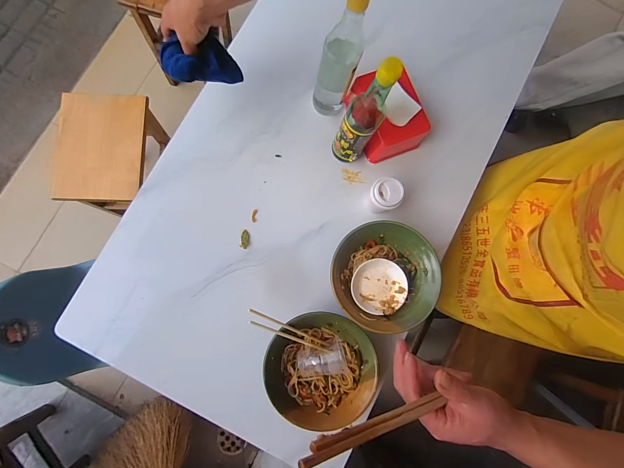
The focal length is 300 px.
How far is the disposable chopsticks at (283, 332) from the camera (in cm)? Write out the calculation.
Opposite edges: (249, 313), (328, 348)
Physical span ≈ 14.6 cm
Apparent span = √((328 − 249)² + (348 − 313)²) = 86 px
Depth = focal length × physical span ÷ apparent span = 300 × 14.6 ÷ 86 = 50.9 cm
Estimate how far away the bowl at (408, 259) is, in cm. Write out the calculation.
Opposite edges: (385, 220), (385, 334)
Physical span ≈ 20.0 cm
Apparent span = 334 − 220 = 114 px
Depth = focal length × physical span ÷ apparent span = 300 × 20.0 ÷ 114 = 52.6 cm
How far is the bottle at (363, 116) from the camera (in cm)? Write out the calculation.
Opposite edges: (400, 59), (335, 157)
Physical span ≈ 19.5 cm
Apparent span = √((400 − 335)² + (157 − 59)²) = 118 px
Depth = focal length × physical span ÷ apparent span = 300 × 19.5 ÷ 118 = 49.6 cm
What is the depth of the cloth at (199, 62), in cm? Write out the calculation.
Opposite edges: (161, 67), (241, 70)
Physical span ≈ 12.9 cm
Apparent span = √((241 − 161)² + (70 − 67)²) = 80 px
Depth = focal length × physical span ÷ apparent span = 300 × 12.9 ÷ 80 = 48.4 cm
